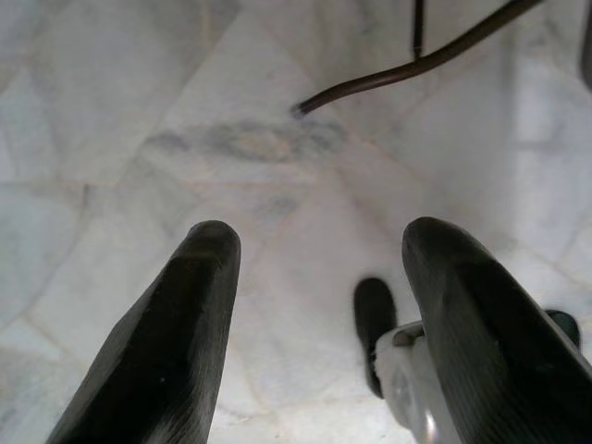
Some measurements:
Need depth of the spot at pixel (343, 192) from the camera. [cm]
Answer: 66.7 cm, roughly.
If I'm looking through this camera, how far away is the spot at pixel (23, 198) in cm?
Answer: Maybe 76.7 cm.
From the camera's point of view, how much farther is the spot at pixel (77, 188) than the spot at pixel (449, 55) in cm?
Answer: About 25.1 cm.
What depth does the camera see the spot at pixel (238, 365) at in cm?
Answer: 65.4 cm from the camera.
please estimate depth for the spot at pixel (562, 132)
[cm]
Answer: Approximately 64.3 cm.
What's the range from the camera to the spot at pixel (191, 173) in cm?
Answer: Maybe 70.5 cm.
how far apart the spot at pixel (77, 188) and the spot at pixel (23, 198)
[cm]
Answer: ~12.6 cm
